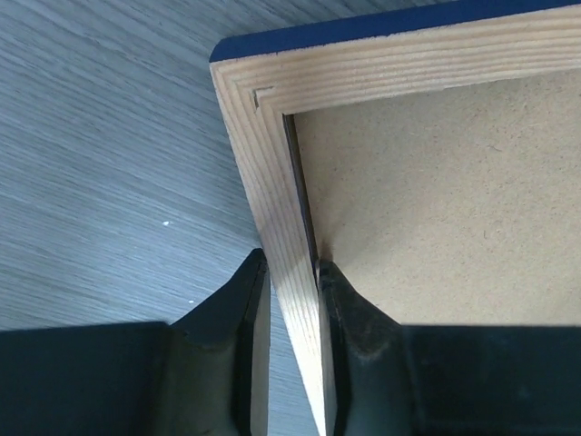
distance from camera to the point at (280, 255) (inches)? 5.3 inches from the camera.
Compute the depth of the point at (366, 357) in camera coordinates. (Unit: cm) Looks like 6.1 centimeters.
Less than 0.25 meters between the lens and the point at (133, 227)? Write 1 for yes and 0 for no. 1
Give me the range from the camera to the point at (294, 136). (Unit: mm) Around 117 millimeters.
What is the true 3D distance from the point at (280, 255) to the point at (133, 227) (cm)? 5.7 centimeters
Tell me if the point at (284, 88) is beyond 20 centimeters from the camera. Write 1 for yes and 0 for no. 0
